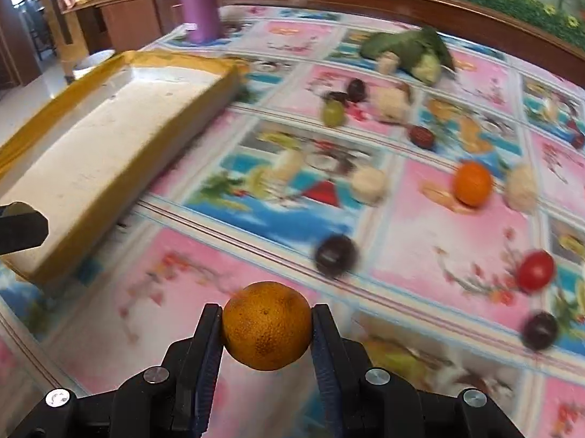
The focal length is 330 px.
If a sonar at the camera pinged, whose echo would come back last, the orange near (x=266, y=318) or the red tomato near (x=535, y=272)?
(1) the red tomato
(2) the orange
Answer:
(1) the red tomato
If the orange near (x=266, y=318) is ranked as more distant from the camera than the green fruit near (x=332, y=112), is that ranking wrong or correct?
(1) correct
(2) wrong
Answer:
(2) wrong
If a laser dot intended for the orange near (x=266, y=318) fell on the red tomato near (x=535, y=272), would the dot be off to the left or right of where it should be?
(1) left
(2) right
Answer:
(2) right
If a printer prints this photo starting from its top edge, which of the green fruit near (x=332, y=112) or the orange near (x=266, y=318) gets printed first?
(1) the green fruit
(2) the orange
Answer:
(1) the green fruit
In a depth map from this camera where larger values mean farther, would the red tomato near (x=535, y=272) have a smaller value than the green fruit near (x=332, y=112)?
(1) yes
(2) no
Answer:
(1) yes
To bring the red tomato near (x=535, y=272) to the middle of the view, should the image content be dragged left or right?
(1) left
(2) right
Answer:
(1) left
